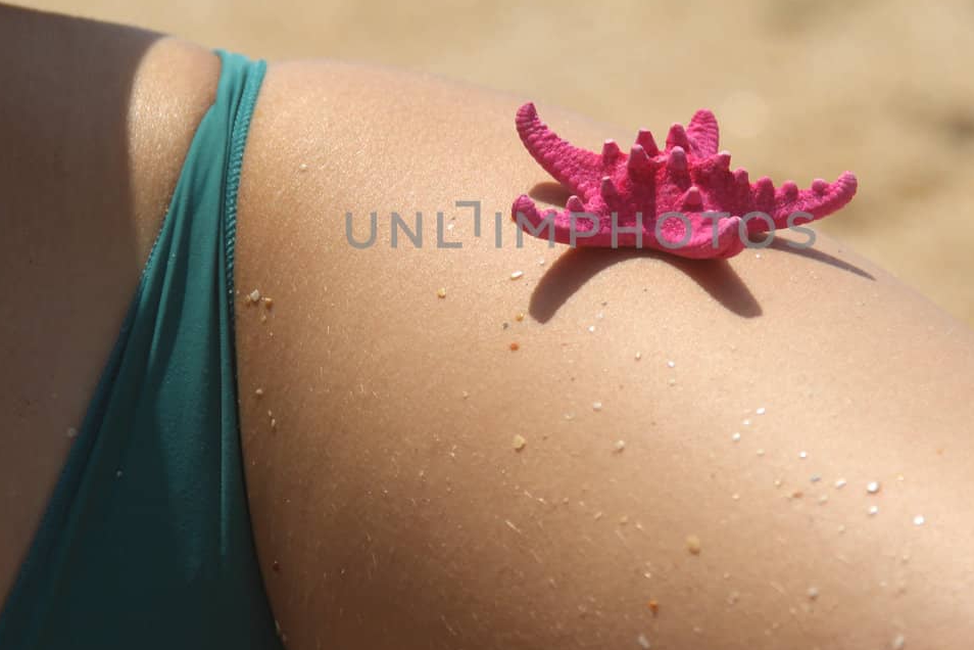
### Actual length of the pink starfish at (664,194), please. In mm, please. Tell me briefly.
Physically, the pink starfish at (664,194) is about 83 millimetres in length.

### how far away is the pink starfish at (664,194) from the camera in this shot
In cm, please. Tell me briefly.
From where the picture was taken, the pink starfish at (664,194) is about 48.1 centimetres away.

